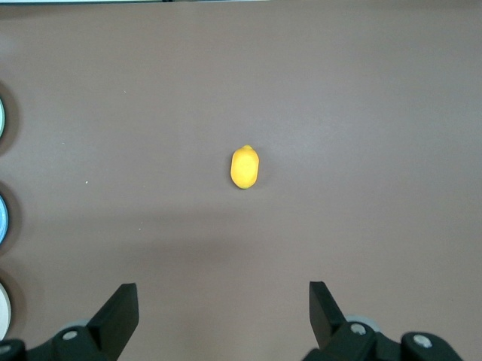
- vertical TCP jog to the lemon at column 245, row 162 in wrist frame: Up 5.0cm
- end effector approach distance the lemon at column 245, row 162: 43.1cm
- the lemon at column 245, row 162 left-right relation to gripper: Right
